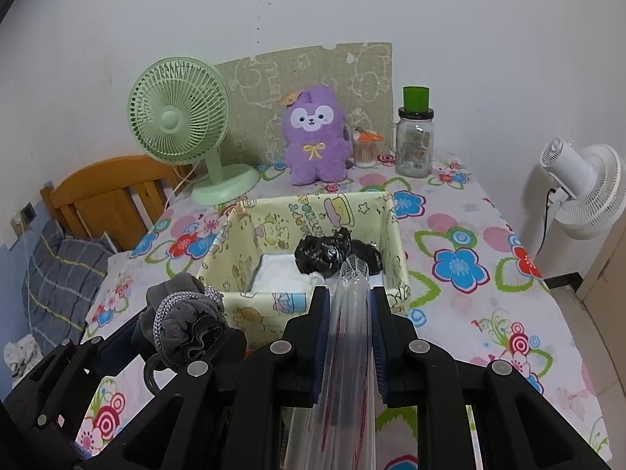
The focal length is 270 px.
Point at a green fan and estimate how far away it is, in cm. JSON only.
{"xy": [178, 100], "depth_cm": 35.5}
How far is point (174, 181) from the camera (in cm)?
64.2
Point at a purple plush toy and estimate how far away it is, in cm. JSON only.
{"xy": [312, 124], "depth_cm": 52.3}
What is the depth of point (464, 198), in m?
0.48
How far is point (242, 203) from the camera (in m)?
0.33
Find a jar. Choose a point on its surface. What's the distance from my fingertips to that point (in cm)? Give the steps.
Where the fingertips would meet: at (350, 301), depth: about 12.9 cm
Jar: at (414, 128), depth: about 49.0 cm
Ahead = object depth - fingertip depth = 49.0 - 12.9 = 36.1 cm
Right of the fingertips: about 12.8 cm
Down from the fingertips: about -22.9 cm
Distance = sqrt(ahead^2 + right^2 + down^2) = sqrt(36.1^2 + 12.8^2 + (-22.9)^2) = 44.6 cm
